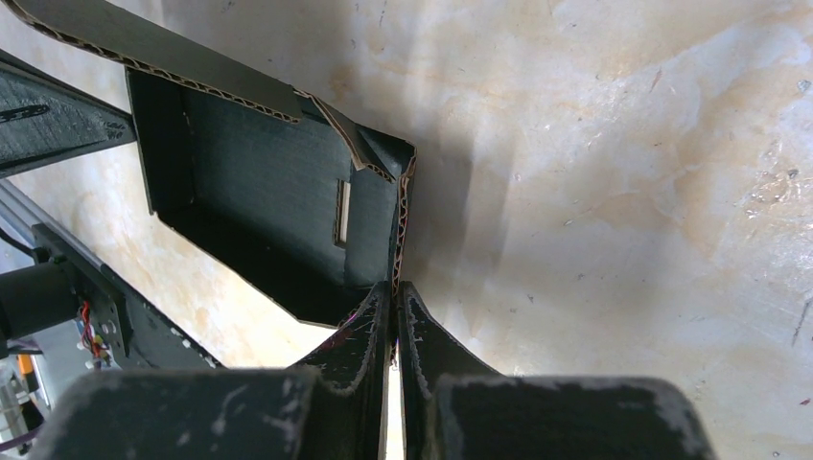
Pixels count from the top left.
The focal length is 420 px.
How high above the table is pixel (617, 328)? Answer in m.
approximately 0.000 m
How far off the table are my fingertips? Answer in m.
approximately 0.017 m
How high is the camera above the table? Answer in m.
approximately 0.123 m
